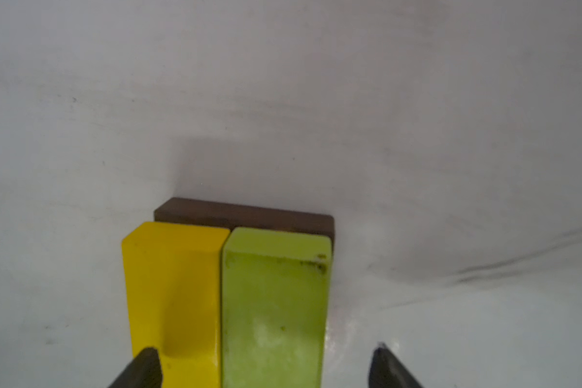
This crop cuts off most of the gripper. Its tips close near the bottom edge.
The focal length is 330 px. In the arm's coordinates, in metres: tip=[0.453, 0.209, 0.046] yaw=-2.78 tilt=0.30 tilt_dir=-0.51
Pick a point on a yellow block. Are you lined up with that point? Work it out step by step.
Yellow block: pixel (169, 253)
Spot straight below the gripper: (261, 357)
Gap right in the picture ≈ -0.029 m
Gap up in the picture ≈ 0.029 m
Picture right, in the arm's axes = (cos(yaw), sin(yaw)) = (cos(-2.78), sin(-2.78)) = (-0.935, -0.354)
Picture up, in the arm's axes = (-sin(yaw), cos(yaw)) = (0.354, -0.935)
Move = gap right × picture right + gap up × picture up = -0.029 × (-0.935, -0.354) + 0.029 × (0.354, -0.935) = (0.037, -0.017) m
New position = tip + move = (0.453, 0.209) + (0.037, -0.017) = (0.490, 0.192) m
Distance to move = √(0.037² + (-0.017)²) = 0.041 m
Lined up (within 0.02 m)? 0.041 ≥ 0.02, so no
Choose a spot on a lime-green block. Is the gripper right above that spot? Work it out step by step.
Lime-green block: pixel (275, 265)
Spot straight below the gripper: (261, 357)
Gap right in the picture ≈ 0.003 m
Gap up in the picture ≈ 0.029 m
Picture right, in the arm's axes = (cos(yaw), sin(yaw)) = (cos(-2.78), sin(-2.78)) = (-0.935, -0.354)
Picture up, in the arm's axes = (-sin(yaw), cos(yaw)) = (0.354, -0.935)
Move = gap right × picture right + gap up × picture up = 0.003 × (-0.935, -0.354) + 0.029 × (0.354, -0.935) = (0.007, -0.028) m
New position = tip + move = (0.453, 0.209) + (0.007, -0.028) = (0.460, 0.181) m
Distance to move = √(0.007² + (-0.028)²) = 0.029 m
Lined up (within 0.02 m)? 0.029 ≥ 0.02, so no
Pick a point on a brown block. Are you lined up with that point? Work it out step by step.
Brown block: pixel (185, 211)
Spot straight below the gripper: (261, 357)
Gap right in the picture ≈ -0.032 m
Gap up in the picture ≈ 0.034 m
Picture right, in the arm's axes = (cos(yaw), sin(yaw)) = (cos(-2.78), sin(-2.78)) = (-0.935, -0.354)
Picture up, in the arm's axes = (-sin(yaw), cos(yaw)) = (0.354, -0.935)
Move = gap right × picture right + gap up × picture up = -0.032 × (-0.935, -0.354) + 0.034 × (0.354, -0.935) = (0.042, -0.020) m
New position = tip + move = (0.453, 0.209) + (0.042, -0.020) = (0.495, 0.189) m
Distance to move = √(0.042² + (-0.020)²) = 0.047 m
Lined up (within 0.02 m)? 0.047 ≥ 0.02, so no
